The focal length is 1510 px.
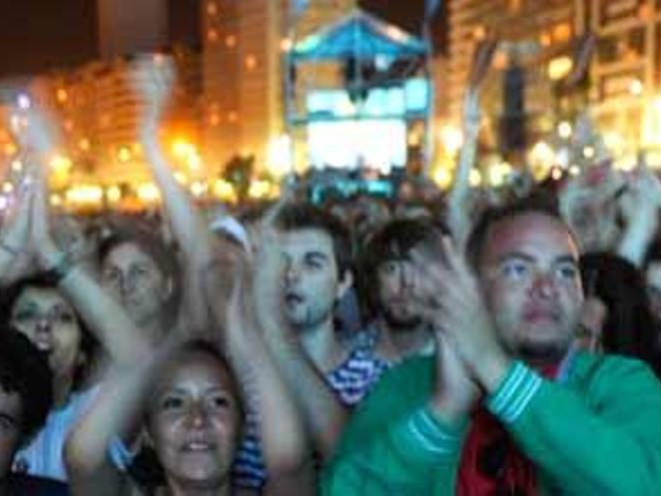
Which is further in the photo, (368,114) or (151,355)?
(368,114)

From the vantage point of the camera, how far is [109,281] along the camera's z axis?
17.6 feet

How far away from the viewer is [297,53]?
1967 inches

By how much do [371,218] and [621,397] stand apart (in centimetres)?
718

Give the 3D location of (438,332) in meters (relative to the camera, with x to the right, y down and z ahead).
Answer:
(0.21, 0.17, 2.99)

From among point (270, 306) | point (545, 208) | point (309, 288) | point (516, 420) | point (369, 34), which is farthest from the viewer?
point (369, 34)

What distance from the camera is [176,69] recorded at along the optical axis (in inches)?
233

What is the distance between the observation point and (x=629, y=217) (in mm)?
6885

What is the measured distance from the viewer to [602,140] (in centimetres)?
1044

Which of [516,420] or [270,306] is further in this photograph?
[270,306]

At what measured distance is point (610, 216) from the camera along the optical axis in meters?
7.53

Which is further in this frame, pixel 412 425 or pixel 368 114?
pixel 368 114

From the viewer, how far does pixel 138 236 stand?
566 cm

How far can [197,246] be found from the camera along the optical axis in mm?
5103

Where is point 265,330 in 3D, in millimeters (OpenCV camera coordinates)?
(-170, 216, 3969)

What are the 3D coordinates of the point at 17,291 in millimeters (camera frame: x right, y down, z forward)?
(-1019, 140, 4895)

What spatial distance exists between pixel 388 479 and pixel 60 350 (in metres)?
2.06

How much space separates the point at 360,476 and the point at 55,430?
173 centimetres

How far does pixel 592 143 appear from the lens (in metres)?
10.3

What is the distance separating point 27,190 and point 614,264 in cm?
197

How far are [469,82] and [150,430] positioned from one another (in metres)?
6.29

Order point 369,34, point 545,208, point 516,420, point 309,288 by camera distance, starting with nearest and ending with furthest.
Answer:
point 516,420 → point 545,208 → point 309,288 → point 369,34

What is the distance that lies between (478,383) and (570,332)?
1.22 feet
